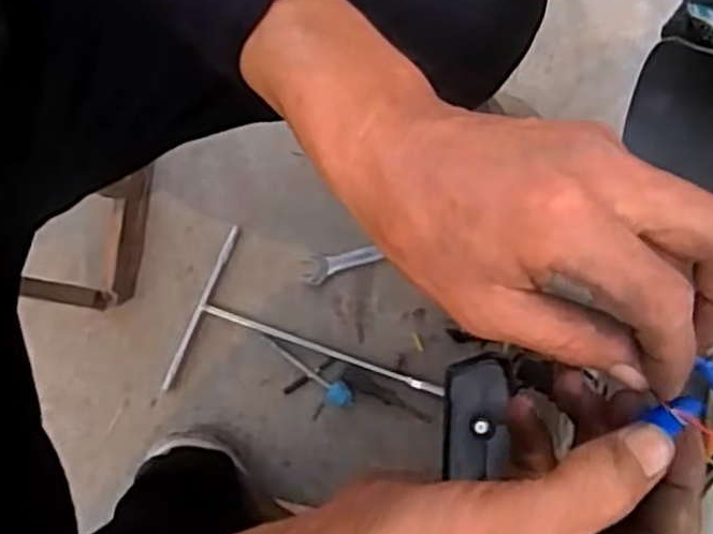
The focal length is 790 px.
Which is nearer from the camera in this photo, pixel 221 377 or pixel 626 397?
pixel 626 397

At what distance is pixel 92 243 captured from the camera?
0.911 metres

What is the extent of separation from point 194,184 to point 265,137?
9.8 cm

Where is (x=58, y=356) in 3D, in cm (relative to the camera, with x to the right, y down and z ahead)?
(-32.0, 9.3, 90.2)

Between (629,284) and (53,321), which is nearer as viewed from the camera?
(629,284)

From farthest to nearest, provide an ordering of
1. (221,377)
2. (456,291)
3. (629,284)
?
(221,377) > (456,291) > (629,284)

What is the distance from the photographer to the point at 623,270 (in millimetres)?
232

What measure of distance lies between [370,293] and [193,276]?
199mm

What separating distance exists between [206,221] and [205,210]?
0.012m

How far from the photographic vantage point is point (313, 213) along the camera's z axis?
3.005 ft

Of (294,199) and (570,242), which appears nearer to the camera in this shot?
(570,242)

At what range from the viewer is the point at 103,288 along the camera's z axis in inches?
35.41

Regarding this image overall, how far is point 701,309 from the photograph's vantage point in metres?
0.256

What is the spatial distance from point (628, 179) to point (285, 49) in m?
0.131

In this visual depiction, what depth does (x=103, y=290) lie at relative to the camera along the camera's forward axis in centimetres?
89.9

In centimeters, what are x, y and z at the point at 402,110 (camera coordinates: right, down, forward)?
(1.7, -5.8, 28.6)

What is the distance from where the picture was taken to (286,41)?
28.6cm

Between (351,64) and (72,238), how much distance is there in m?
0.695

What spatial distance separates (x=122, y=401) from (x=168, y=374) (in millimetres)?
54

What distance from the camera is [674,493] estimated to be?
253mm

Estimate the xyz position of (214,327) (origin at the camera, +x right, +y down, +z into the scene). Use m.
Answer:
(-0.153, 0.063, 0.894)

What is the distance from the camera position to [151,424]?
885mm

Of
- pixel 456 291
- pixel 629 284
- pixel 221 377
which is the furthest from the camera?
pixel 221 377
